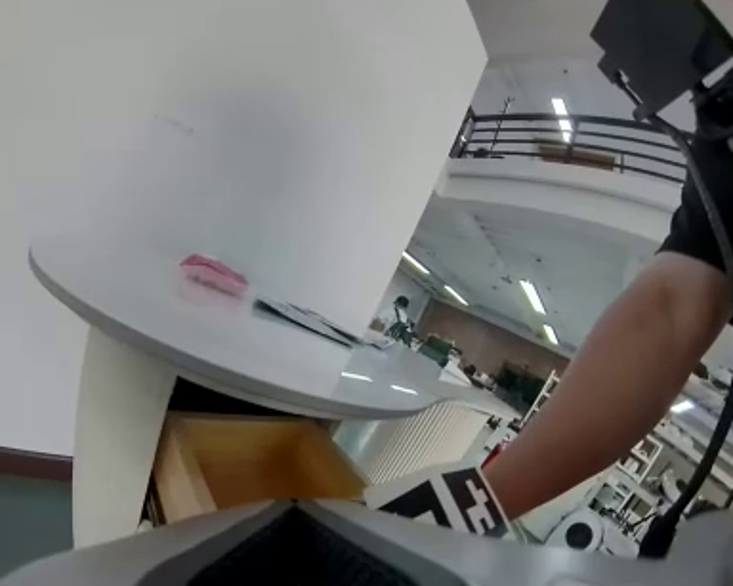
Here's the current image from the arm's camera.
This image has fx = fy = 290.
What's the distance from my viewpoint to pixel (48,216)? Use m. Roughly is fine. about 0.37 meters
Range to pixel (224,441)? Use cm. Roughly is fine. about 27 centimeters
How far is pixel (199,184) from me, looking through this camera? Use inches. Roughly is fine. about 23 inches
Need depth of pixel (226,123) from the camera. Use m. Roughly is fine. about 0.59 meters
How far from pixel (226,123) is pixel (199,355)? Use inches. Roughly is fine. about 26 inches
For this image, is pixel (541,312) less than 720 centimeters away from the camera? yes
